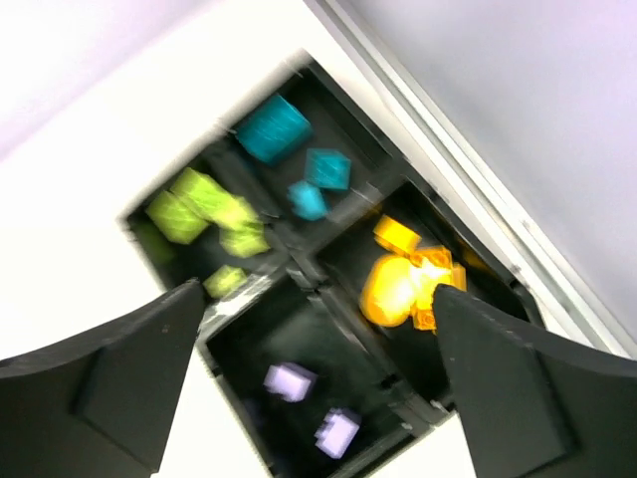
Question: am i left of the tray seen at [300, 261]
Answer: no

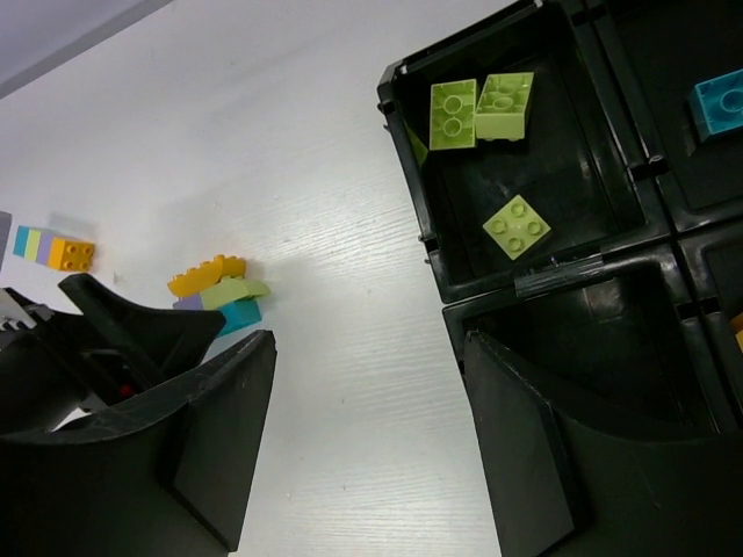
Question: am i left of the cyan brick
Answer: yes

